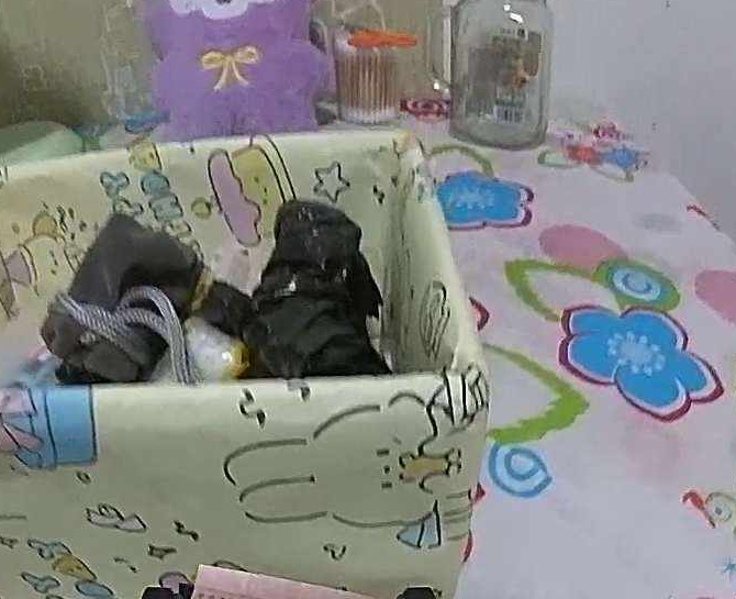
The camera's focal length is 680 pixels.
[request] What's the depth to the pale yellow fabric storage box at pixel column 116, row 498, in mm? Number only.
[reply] 144
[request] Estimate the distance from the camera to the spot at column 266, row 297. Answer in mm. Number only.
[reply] 217
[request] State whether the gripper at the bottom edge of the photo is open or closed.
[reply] Apparently open
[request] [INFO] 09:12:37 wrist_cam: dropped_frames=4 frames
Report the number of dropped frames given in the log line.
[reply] 4 frames
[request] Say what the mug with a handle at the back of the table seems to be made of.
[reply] It seems to be made of clear glass.
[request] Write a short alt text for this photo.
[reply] A pale yellow box with cartoon drawings holds dark bundled items on a table with a floral cover.
